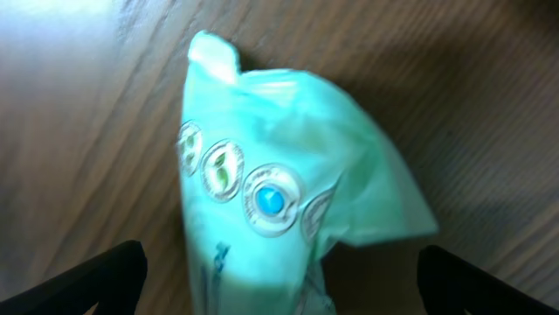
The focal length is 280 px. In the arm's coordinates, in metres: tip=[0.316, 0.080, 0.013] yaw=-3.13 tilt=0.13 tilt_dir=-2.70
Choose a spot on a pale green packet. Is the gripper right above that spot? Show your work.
Pale green packet: pixel (298, 184)
Going straight down, the gripper lands at: (272, 214)
Offset right in the picture ≈ 0.000 m
Offset up in the picture ≈ 0.041 m
Picture right, in the arm's axes = (cos(yaw), sin(yaw)) = (cos(-3.13), sin(-3.13)) = (-1.000, -0.012)
Picture up, in the arm's axes = (-sin(yaw), cos(yaw)) = (0.012, -1.000)
Move = offset right × picture right + offset up × picture up = 0.000 × (-1.000, -0.012) + 0.041 × (0.012, -1.000) = (0.000, -0.041) m
Goal = tip + move = (0.316, 0.080) + (0.000, -0.041) = (0.316, 0.039) m
Length of the move = √(0.000² + (-0.041)²) = 0.041 m
Lined up (within 0.02 m)? 0.041 ≥ 0.02, so no
